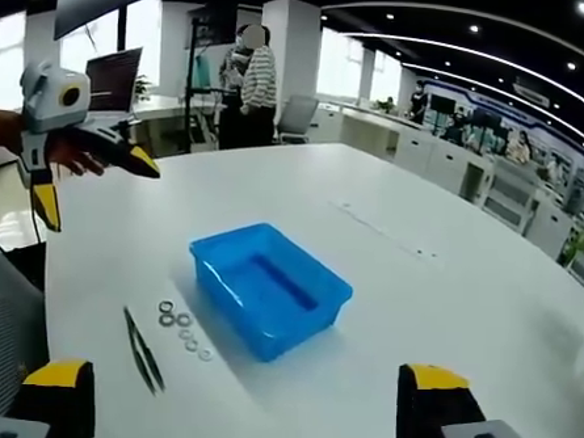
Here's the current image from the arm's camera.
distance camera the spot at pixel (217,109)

The camera sees the spot at pixel (217,109) at a depth of 2.18 m.

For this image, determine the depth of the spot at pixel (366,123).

The image puts the spot at pixel (366,123) at a depth of 3.21 m.

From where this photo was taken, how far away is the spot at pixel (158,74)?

The distance between the camera and the spot at pixel (158,74) comes out to 3.42 m.

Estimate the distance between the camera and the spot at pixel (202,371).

From the viewpoint of this photo, the spot at pixel (202,371) is 0.23 m away.

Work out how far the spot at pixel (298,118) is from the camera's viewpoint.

Measured from the camera, the spot at pixel (298,118) is 2.41 m away.

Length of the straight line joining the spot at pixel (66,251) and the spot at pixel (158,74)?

In the real scene, the spot at pixel (66,251) and the spot at pixel (158,74) are separated by 4.16 m, point to point.

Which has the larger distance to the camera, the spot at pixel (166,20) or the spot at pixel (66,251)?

Of the two, the spot at pixel (166,20) and the spot at pixel (66,251), the farther is the spot at pixel (166,20).

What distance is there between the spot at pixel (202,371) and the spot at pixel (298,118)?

The distance from the spot at pixel (202,371) to the spot at pixel (298,118) is 2.43 m.

